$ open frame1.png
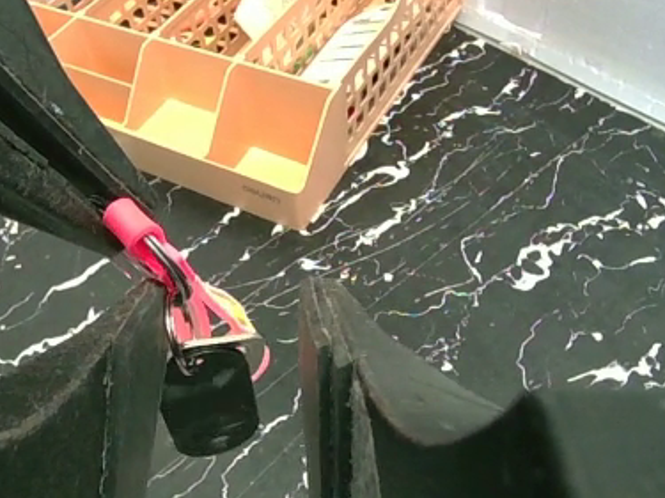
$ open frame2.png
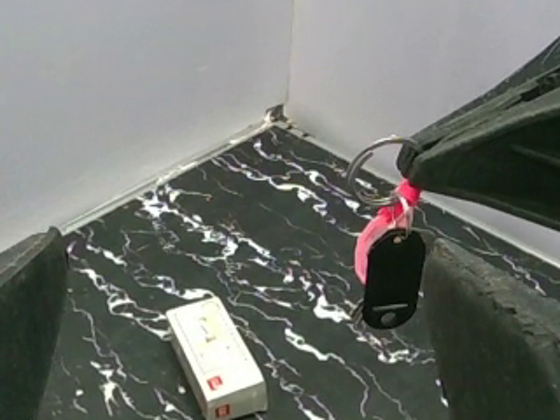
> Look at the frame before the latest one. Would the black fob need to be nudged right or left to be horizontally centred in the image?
right
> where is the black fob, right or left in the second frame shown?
right
